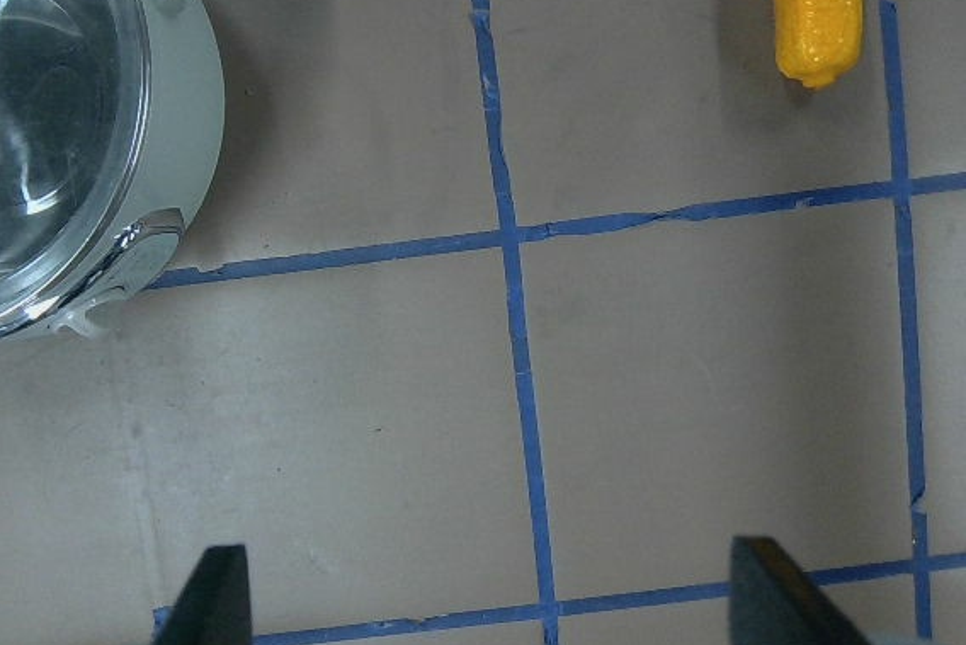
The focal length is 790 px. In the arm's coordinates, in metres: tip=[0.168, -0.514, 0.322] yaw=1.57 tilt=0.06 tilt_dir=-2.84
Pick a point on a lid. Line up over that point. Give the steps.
Lid: at (11, 28)
Going straight down, the gripper lands at: (456, 347)
Error right in the picture ≈ -0.238 m
Error up in the picture ≈ 0.184 m
Picture right, in the arm's axes = (cos(yaw), sin(yaw)) = (cos(1.57), sin(1.57)) = (0.001, 1.000)
Picture up, in the arm's axes = (-sin(yaw), cos(yaw)) = (-1.000, 0.001)
Move = error right × picture right + error up × picture up = -0.238 × (0.001, 1.000) + 0.184 × (-1.000, 0.001) = (-0.184, -0.238) m
Goal = tip + move = (0.168, -0.514) + (-0.184, -0.238) = (-0.016, -0.752) m
Length of the move = √((-0.184)² + (-0.238)²) = 0.301 m
Lined up already (within 0.02 m)? 0.301 ≥ 0.02, so no
